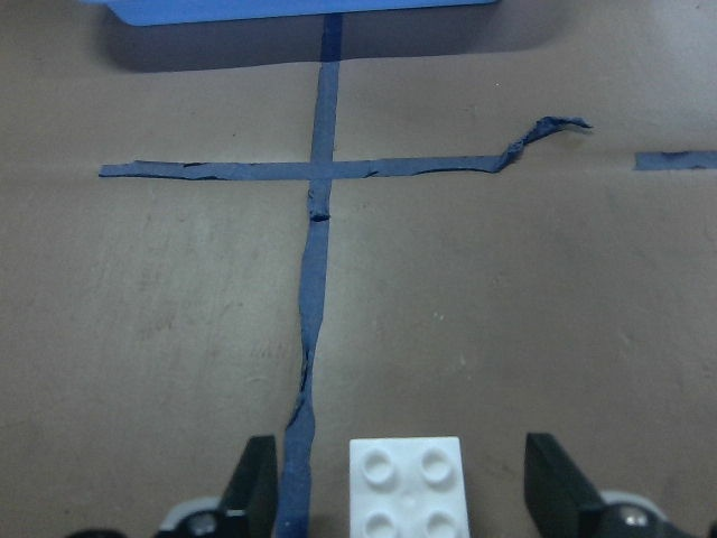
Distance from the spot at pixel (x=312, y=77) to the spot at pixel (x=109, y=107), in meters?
0.103
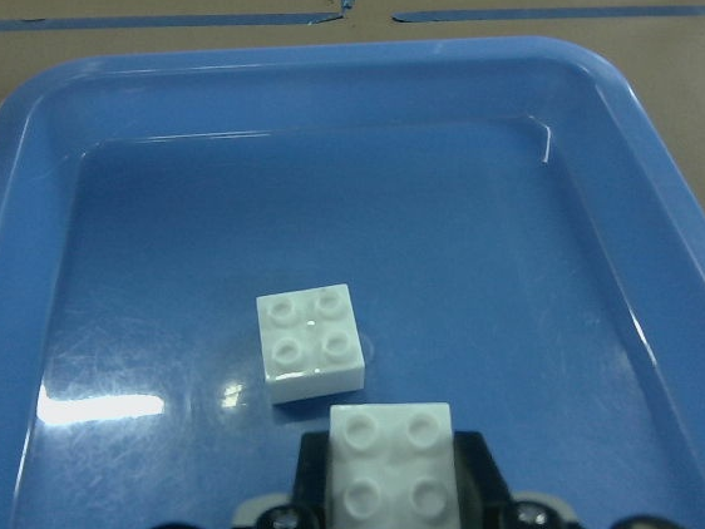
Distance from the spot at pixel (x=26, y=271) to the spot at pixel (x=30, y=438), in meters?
0.061
